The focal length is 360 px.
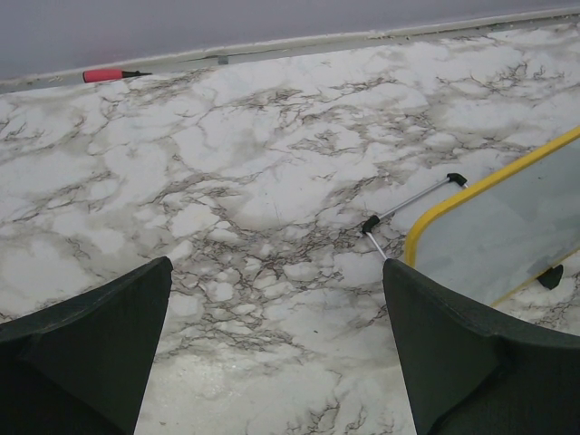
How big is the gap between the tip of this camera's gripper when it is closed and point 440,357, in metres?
0.074

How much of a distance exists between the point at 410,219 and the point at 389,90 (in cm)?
20.9

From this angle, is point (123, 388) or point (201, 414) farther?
point (201, 414)

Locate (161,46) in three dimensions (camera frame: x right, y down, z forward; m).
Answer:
(-0.202, -0.269, 0.541)

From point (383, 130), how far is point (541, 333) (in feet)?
1.469

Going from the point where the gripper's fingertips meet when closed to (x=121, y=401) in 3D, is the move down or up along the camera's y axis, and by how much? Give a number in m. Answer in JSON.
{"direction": "down", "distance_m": 0.035}

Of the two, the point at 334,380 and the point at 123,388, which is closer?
the point at 123,388

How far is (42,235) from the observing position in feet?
1.383

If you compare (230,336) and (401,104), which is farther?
(401,104)

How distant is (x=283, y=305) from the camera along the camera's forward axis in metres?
0.392

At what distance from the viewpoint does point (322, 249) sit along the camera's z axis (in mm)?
418

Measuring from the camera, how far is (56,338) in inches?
2.98

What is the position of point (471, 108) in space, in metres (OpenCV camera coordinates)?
(0.257, -0.164, 0.507)

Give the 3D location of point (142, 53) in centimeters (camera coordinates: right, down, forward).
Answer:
(-23.3, -26.0, 54.5)

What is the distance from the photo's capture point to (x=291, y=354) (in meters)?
0.372

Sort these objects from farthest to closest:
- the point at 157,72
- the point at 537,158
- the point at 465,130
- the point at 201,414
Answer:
the point at 157,72
the point at 465,130
the point at 201,414
the point at 537,158

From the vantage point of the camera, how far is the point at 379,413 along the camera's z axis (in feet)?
1.148

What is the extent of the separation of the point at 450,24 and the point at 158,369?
2.156 ft

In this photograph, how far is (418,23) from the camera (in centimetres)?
57.9

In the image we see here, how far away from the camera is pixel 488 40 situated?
22.24 inches

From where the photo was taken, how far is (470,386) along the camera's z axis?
78mm

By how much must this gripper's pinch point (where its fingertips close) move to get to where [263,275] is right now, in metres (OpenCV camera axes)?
(-0.027, 0.043, 0.256)

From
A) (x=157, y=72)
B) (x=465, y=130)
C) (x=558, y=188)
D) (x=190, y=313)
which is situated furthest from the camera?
(x=157, y=72)

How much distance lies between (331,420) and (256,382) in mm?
82

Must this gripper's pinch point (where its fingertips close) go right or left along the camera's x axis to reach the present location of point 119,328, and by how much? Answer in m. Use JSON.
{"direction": "left", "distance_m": 0.044}

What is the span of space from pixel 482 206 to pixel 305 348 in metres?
0.233

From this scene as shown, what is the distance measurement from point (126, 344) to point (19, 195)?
452mm
